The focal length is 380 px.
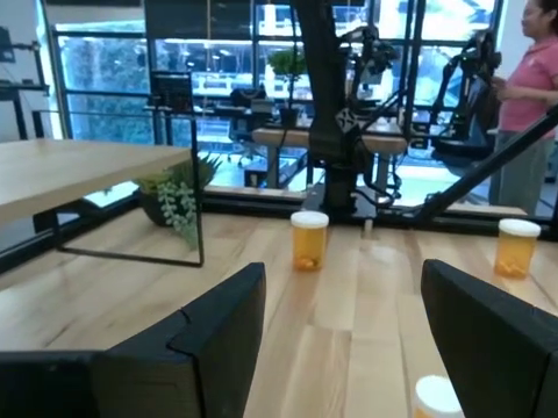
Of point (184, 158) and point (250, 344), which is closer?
point (250, 344)

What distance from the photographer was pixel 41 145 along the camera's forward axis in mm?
424

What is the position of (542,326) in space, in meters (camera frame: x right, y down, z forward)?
(0.046, 0.021, 0.062)

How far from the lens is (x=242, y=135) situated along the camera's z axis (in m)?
3.707

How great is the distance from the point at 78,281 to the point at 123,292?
63 mm

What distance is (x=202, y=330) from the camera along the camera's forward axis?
6.7 cm

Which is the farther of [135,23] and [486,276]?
[135,23]

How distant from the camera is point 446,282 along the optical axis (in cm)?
8.7

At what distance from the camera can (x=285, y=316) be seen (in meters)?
0.371

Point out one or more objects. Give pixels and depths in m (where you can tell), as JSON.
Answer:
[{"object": "white cap", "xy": [438, 396], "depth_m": 0.191}, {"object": "small plant", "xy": [174, 200], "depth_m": 0.585}, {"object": "person", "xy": [531, 99]}]

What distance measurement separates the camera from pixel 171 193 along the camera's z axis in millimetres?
580

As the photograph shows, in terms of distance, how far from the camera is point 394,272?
0.462 metres

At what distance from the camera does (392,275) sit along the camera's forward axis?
455 millimetres

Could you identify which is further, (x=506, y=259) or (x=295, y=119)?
(x=295, y=119)

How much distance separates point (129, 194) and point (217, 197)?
15.2 centimetres

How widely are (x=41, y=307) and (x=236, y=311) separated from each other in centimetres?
38.9

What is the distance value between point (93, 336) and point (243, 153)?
3.376 metres

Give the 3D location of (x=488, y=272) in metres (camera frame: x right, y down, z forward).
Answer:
(0.270, 0.082, 0.462)
